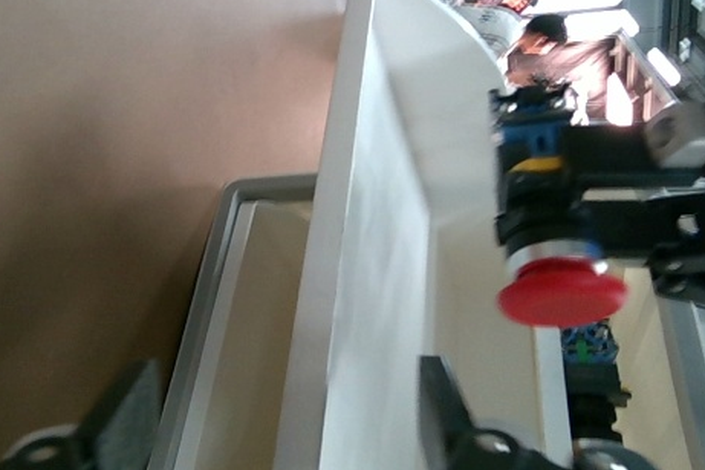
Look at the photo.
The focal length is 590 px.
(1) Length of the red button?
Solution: 1.4 inches.
